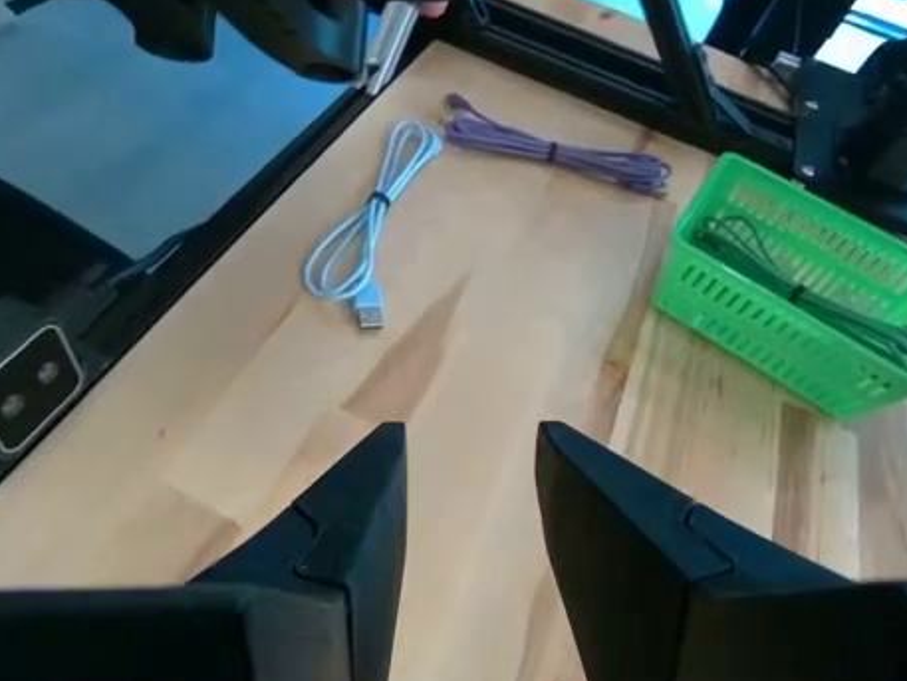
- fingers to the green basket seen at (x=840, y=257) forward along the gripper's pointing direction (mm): 296
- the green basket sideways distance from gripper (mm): right: 251
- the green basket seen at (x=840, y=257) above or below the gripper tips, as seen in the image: above
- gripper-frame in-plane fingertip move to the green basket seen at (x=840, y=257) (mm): right: 251, down: 38
